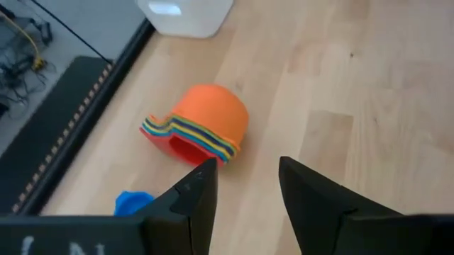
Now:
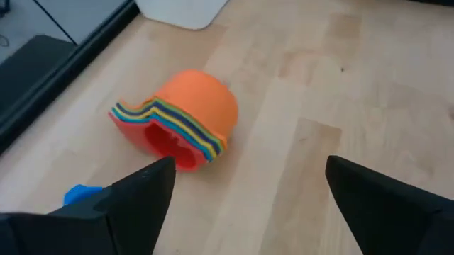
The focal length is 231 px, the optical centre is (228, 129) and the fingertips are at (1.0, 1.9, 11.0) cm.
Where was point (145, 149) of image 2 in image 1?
[173, 157]
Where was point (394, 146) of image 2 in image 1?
[409, 127]
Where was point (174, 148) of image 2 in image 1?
[196, 155]
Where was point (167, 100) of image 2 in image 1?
[183, 116]
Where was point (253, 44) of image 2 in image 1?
[261, 43]
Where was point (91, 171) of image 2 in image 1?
[133, 179]
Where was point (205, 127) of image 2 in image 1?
[218, 135]
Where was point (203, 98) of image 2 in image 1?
[213, 110]
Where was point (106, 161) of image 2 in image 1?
[143, 170]
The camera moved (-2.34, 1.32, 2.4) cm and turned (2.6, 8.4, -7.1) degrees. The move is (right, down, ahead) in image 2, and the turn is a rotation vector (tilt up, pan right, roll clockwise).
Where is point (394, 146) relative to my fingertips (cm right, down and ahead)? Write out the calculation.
Match in image 1: (409, 127)
Lens distortion: small
With the camera's turn undone = (409, 127) rotated by (-2.6, -8.4, 7.1) degrees = (358, 156)
Disparity in x = 358 - 394 = -36 px
Pixels from centre = 358 - 228 = 130 px
Depth = (focal length · move right - pixels from centre · move ahead) / disparity = (231 · (-2.34) - 130 · 2.4) / (-36) = (-540.54 - 312) / (-36) = -852.54 / (-36) = 23.7 cm
Right of the camera ≈ 17.3 cm
Down from the camera ≈ 1.7 cm
From the fingertips = (right, down, depth) - fingertips = (17.3, 1.7, 23.7) - (1.0, 1.9, 11.0) = (16.3, -0.2, 12.7) cm
Would the fingertips close on that exact spot? no
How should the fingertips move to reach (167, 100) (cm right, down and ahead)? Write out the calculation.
Match in image 1: (183, 116)
Lens distortion: small
With the camera's turn undone = (183, 116) rotated by (-2.6, -8.4, 7.1) degrees = (148, 118)
Disparity in x = 148 - 167 = -19 px
Pixels from centre = 148 - 228 = -80 px
Depth = (focal length · move right - pixels from centre · move ahead) / disparity = (231 · (-2.34) - (-80) · 2.4) / (-19) = (-540.54 - (-192)) / (-19) = -348.54 / (-19) = 18.3 cm
Right of the camera = (x - centre x) · depth / focal length = (167 - 228) · 18.3 / 231 = -4.8 cm
Down from the camera = (y - centre y) · depth / focal length = (100 - 129) · 18.3 / 231 = -2.3 cm
From the fingertips = (right, down, depth) - fingertips = (-4.8, -2.3, 18.3) - (1.0, 1.9, 11.0) = (-5.8, -4.2, 7.3) cm
Would the fingertips close on that exact spot? no
